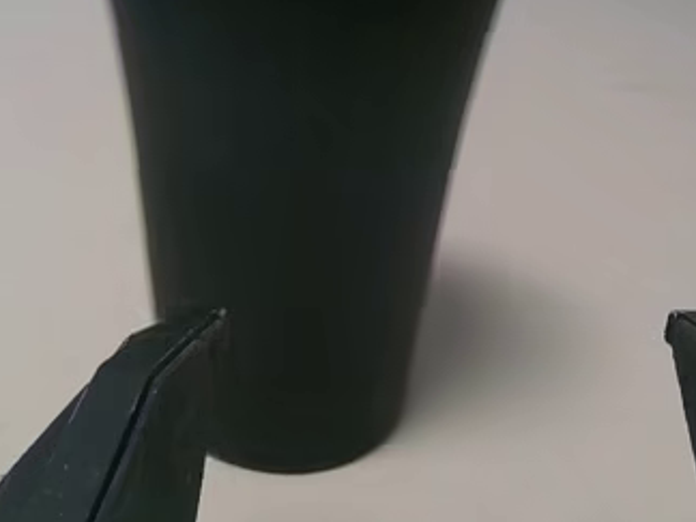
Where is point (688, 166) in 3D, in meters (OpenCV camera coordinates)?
(0.150, -0.042, 0.368)

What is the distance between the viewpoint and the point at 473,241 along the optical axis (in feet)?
0.950

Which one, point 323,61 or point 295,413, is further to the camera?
point 295,413

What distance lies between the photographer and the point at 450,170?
6.72 inches

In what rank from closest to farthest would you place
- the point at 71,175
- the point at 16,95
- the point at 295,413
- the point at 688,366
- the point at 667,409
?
the point at 688,366, the point at 295,413, the point at 667,409, the point at 71,175, the point at 16,95

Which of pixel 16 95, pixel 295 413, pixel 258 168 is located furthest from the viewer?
pixel 16 95

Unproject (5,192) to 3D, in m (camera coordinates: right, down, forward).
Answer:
(-0.118, -0.024, 0.294)

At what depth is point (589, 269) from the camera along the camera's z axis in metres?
0.279

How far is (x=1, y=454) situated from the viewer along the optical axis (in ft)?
0.602

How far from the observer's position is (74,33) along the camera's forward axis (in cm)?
46.3

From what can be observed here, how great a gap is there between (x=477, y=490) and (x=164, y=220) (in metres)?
0.090

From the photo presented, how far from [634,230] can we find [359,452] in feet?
0.539

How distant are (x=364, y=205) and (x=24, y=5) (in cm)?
43.1

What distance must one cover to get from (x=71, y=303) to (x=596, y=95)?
311mm

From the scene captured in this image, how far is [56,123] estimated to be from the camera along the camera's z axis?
350mm

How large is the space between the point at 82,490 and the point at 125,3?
0.268ft

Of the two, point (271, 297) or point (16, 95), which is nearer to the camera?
point (271, 297)

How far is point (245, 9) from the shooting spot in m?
0.124

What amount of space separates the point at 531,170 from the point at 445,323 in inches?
5.03

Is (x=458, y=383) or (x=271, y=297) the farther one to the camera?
(x=458, y=383)

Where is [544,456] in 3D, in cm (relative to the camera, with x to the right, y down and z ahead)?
(4.7, 4.6, 19.7)

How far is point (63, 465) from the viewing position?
86mm

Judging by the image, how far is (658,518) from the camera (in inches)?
7.15
